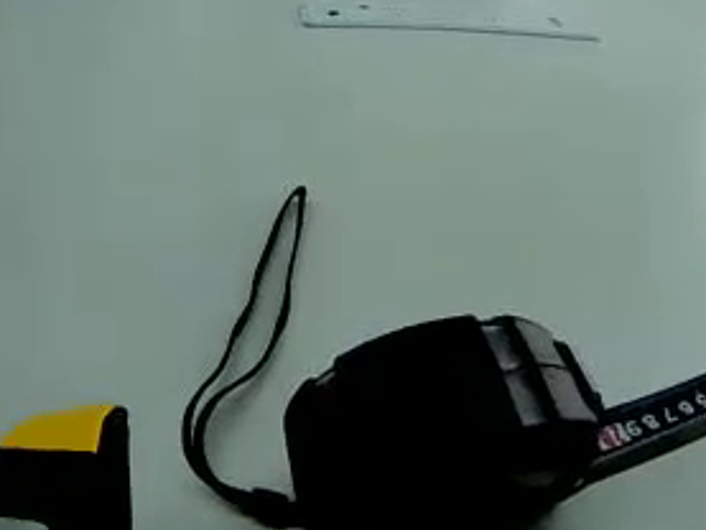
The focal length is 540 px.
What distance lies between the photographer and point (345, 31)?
1.380 ft

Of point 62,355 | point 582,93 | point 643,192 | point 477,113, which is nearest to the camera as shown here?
point 62,355

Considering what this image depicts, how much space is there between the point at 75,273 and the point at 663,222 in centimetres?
31.8

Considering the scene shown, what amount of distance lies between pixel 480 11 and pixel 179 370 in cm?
44.6

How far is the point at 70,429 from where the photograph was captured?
0.10 metres

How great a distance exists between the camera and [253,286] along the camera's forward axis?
0.23 m

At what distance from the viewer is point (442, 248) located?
10.09 inches

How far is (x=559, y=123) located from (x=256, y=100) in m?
0.21

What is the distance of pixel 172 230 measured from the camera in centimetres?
25.2

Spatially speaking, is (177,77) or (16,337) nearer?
(16,337)

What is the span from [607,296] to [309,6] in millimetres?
370

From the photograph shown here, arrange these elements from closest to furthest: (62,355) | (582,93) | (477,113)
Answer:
(62,355) < (477,113) < (582,93)

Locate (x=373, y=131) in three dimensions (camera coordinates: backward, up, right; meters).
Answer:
(-0.321, 0.081, 0.012)

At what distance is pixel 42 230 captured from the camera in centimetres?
24.4

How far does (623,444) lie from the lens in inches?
6.94

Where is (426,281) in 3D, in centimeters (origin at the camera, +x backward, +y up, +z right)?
(-24.2, -0.8, 3.3)

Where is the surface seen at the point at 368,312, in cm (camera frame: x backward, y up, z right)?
(-22.9, -2.0, 0.6)

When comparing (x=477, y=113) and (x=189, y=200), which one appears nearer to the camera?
(x=189, y=200)

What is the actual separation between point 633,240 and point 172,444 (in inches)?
9.75

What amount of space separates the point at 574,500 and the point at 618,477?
0.070 feet

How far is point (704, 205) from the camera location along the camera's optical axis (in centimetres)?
29.2

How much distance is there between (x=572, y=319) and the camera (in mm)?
229
